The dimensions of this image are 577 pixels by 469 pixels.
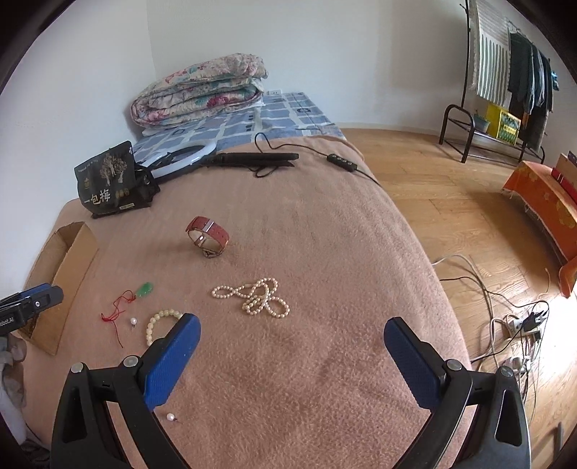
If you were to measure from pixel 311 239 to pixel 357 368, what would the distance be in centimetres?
17.4

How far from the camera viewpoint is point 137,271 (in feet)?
0.919

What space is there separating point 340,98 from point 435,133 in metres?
0.949

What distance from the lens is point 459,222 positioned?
2.478 feet

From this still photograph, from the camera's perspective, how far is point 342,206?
1.103 feet

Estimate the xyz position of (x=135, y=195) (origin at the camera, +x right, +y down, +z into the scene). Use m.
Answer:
(-0.324, -0.115, 0.374)

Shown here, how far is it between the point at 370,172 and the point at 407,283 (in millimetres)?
288

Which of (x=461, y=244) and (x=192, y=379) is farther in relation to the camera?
(x=461, y=244)

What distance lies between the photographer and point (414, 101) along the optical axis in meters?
1.282

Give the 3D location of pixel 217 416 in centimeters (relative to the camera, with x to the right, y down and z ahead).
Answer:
(-6.7, 15.6, 15.7)

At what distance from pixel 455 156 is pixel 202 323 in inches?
71.67

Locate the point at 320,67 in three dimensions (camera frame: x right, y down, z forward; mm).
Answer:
(210, -1266, 1142)

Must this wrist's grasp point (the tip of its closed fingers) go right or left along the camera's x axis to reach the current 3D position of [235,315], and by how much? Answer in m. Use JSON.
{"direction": "left", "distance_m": 0.060}

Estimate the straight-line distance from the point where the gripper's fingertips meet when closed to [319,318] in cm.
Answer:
10.4

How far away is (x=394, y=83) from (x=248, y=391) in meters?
1.925

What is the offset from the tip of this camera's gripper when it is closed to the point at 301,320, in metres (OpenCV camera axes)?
(0.011, 0.036, 0.092)

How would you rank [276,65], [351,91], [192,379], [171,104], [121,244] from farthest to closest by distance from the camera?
[351,91], [276,65], [171,104], [121,244], [192,379]

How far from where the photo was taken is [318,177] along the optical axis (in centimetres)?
40.1

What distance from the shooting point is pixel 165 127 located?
36.24 inches

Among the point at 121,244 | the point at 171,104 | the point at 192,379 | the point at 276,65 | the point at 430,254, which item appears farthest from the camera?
the point at 276,65

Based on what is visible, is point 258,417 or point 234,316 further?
point 234,316

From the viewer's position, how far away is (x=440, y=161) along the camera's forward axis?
1.138m

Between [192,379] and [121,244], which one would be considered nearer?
[192,379]

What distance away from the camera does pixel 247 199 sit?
371mm

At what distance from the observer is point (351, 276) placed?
252mm

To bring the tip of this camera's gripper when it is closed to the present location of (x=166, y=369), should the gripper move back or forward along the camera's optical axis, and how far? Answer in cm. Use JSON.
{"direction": "back", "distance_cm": 6.0}

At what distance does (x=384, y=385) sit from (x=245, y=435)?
0.136m
